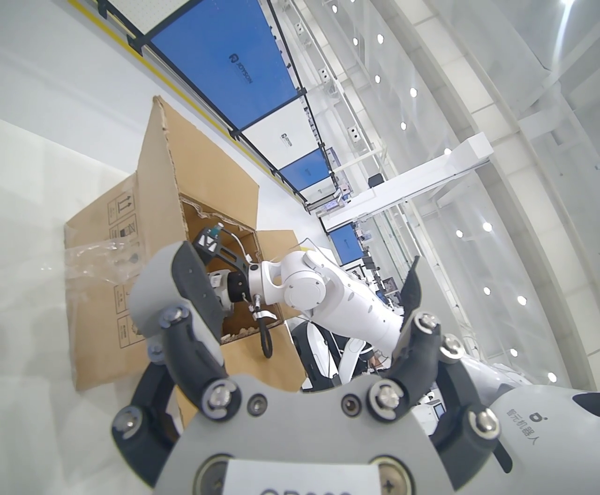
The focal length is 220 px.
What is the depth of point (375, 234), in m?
9.17
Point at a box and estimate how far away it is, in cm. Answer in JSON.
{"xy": [186, 186], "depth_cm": 35.4}
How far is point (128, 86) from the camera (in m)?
1.45
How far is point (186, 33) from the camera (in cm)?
174.9
